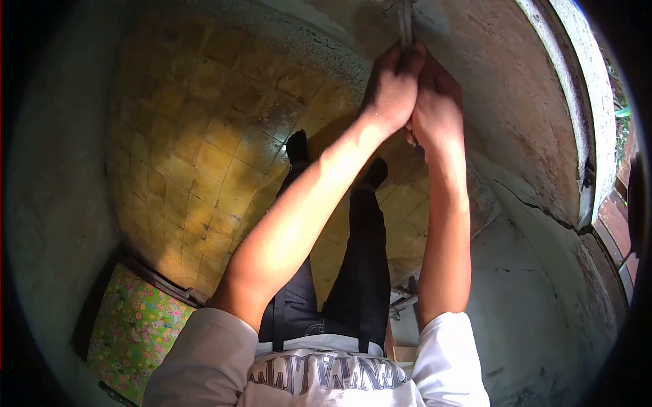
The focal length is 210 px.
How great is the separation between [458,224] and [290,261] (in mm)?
200

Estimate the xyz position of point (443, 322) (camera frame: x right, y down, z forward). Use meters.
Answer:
(0.165, 0.165, 0.226)

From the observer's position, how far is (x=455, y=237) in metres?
0.208

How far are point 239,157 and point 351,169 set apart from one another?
36.51 inches

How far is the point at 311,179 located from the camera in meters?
0.217

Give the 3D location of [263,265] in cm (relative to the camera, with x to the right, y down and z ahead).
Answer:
(-7.0, 6.8, 21.9)

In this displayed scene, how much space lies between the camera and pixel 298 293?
19.12 inches

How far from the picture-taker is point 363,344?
1.315ft

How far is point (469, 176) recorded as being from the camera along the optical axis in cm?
100.2

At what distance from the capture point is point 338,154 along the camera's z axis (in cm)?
21.0

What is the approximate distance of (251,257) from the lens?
0.725 feet

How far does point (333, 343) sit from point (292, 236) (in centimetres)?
31.5

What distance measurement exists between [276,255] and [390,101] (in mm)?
202

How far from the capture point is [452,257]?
0.716 ft

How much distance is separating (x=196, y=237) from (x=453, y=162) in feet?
5.423

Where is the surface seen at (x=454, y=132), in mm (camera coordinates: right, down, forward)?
(127, -72, 170)

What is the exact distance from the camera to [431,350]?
199 mm
